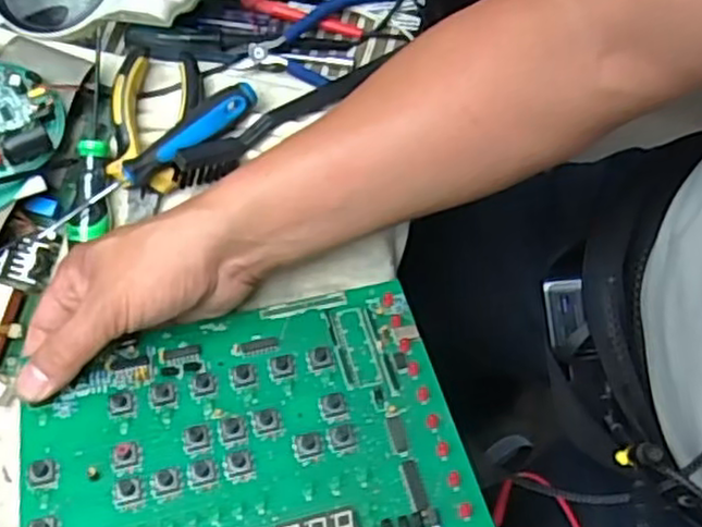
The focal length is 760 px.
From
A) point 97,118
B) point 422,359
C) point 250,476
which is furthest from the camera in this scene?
point 97,118

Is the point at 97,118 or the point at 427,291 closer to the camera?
the point at 97,118

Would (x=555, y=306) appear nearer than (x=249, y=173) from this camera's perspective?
No

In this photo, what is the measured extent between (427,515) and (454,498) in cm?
1.8

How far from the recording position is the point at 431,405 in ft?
1.355

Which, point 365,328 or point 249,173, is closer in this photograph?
point 249,173

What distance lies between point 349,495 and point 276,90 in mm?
260

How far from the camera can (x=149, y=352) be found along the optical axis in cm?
42.7

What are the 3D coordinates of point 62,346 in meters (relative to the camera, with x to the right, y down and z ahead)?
(-0.146, 0.042, 0.393)

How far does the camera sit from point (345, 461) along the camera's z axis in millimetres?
393

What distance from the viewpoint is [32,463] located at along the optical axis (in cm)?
38.4

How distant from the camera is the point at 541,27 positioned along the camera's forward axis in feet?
1.208

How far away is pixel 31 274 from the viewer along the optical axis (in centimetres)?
45.7

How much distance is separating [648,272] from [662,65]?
155 millimetres

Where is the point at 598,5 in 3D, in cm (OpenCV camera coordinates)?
(11.9, -12.4, 35.7)

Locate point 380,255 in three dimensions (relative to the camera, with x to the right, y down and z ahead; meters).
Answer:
(0.019, -0.005, 0.482)

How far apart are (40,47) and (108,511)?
0.279m

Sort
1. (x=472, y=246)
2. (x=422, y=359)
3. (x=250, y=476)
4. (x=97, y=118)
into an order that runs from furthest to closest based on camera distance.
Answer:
(x=472, y=246) → (x=97, y=118) → (x=422, y=359) → (x=250, y=476)

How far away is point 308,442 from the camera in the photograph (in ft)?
1.297

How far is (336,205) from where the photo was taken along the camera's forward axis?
15.87 inches

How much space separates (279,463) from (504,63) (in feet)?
0.758

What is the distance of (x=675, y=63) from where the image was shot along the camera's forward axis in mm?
355

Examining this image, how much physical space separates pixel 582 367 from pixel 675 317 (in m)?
0.089
